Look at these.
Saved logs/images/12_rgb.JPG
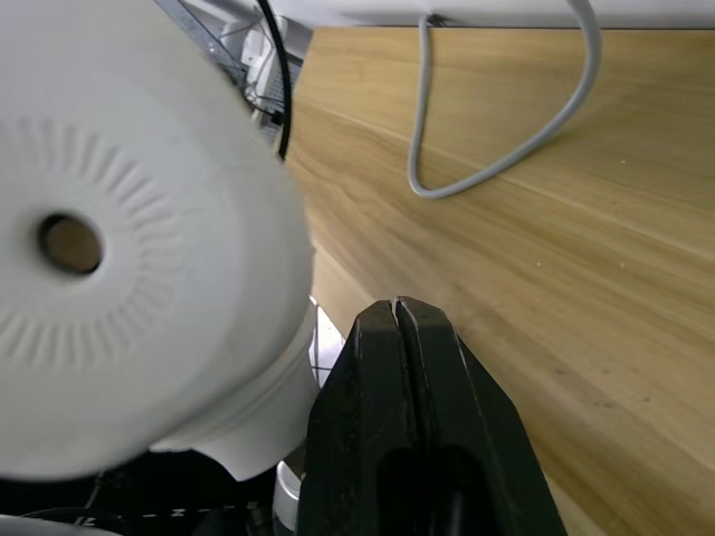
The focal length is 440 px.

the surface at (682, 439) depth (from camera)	19.9 cm.
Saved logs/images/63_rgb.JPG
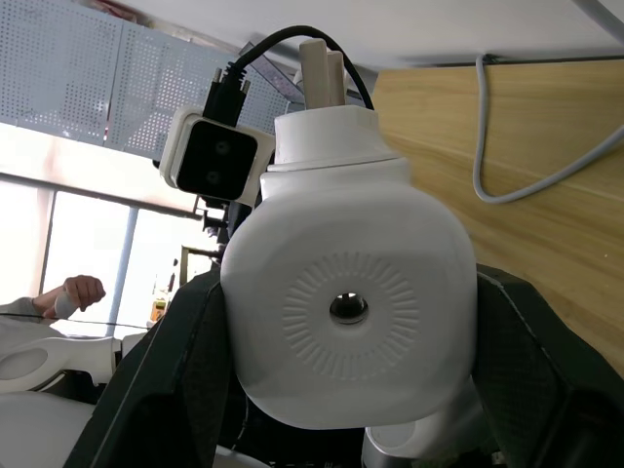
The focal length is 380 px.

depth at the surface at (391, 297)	8.2 cm.
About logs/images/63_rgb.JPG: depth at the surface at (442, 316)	8.2 cm.
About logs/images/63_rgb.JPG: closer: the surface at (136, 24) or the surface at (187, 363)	The surface at (187, 363).
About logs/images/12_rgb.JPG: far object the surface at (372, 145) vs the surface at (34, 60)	The surface at (372, 145).
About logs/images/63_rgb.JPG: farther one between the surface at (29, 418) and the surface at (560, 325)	The surface at (29, 418).
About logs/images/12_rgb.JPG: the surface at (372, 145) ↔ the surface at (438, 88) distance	9.4 cm.
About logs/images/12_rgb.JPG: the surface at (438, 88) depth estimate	37.2 cm.
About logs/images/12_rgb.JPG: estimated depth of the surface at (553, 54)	28.1 cm.
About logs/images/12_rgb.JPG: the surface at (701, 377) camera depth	19.7 cm.
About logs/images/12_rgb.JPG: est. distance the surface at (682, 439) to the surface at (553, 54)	23.5 cm.
